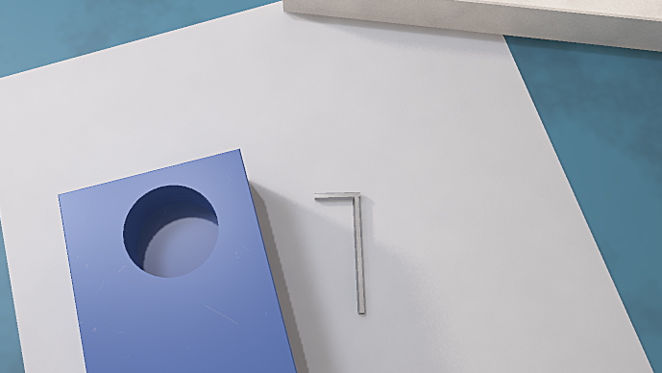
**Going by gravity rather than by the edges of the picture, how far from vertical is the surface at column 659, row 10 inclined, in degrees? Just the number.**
90

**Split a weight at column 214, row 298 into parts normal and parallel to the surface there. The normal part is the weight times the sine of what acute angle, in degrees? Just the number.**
90

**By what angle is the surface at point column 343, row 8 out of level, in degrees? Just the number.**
90

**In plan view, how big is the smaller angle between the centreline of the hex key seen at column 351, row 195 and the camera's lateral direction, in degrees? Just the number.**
88

